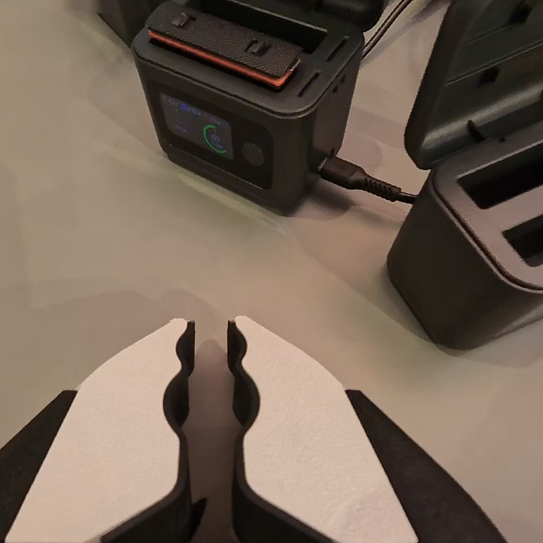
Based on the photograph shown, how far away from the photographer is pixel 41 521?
2.13 inches

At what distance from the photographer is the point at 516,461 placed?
135mm

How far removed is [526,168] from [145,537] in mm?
146

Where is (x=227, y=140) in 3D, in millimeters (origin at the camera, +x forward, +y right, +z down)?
(165, -19, -46)

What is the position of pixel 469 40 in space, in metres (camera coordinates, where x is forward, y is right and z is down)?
(0.116, 0.044, -0.051)

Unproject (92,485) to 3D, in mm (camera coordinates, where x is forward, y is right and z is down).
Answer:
(62, -32, 38)

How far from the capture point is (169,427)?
77mm

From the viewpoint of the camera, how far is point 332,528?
0.198ft

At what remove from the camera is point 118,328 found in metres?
0.155

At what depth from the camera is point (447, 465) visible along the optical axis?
133 millimetres

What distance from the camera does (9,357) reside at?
147 mm

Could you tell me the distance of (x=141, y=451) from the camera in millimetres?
70

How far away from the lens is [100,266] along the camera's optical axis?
17.0cm
